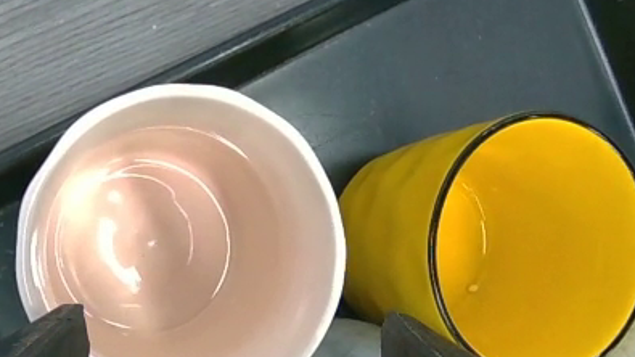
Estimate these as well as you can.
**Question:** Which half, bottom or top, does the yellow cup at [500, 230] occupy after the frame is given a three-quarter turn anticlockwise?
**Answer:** bottom

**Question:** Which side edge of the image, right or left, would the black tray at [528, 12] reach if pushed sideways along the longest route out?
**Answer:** left

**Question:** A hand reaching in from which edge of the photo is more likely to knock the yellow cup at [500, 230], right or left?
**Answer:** right

